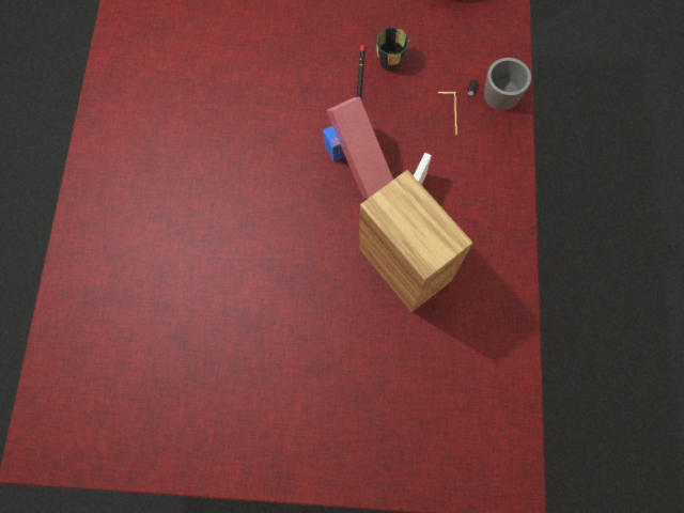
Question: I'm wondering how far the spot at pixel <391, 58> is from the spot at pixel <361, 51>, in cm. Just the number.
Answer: 7

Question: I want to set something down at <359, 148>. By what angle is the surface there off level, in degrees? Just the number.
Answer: 33

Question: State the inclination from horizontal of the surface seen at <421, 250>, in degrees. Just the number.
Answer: 0

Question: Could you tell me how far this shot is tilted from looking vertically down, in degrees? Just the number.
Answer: 17

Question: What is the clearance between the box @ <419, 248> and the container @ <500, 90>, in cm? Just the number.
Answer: 24

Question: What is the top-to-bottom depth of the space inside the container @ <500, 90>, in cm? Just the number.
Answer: 4

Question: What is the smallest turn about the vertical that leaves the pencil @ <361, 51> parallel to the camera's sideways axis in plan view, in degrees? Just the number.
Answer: 86

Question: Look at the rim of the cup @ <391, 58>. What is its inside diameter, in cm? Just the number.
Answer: 5

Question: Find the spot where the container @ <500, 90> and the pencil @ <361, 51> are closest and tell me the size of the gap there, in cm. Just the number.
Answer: 19

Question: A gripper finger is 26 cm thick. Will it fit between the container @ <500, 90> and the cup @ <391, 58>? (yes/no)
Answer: no

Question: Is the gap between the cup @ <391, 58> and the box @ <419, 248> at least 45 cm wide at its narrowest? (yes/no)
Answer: no

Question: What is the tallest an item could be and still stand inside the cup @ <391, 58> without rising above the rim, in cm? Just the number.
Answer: 5

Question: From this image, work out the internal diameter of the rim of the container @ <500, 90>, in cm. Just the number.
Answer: 5

